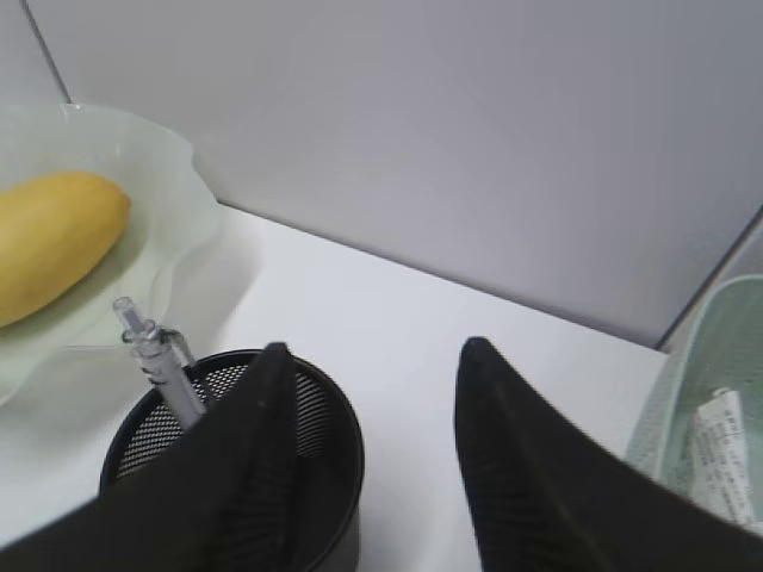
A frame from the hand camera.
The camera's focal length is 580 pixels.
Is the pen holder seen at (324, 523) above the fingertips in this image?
no
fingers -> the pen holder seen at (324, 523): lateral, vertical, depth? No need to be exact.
2 centimetres left, 12 centimetres down, 7 centimetres forward
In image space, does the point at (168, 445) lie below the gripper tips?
yes
